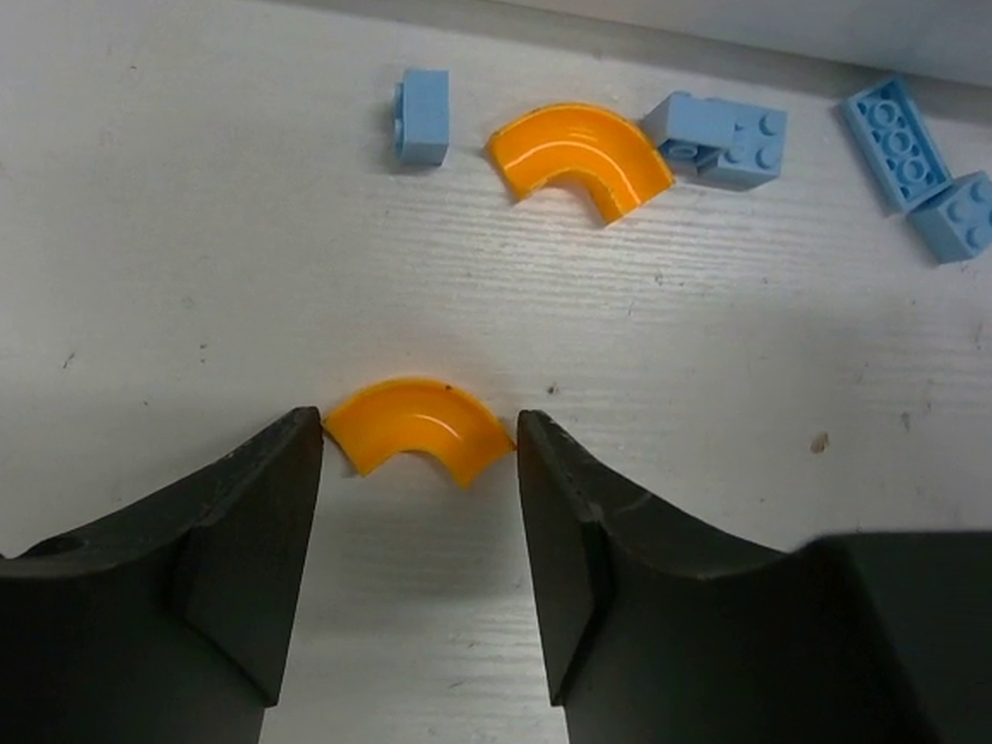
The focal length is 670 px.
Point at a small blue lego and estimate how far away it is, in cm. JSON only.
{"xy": [422, 102], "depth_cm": 14.2}
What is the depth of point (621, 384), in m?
0.162
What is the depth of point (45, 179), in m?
0.147
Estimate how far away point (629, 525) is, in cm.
8.4
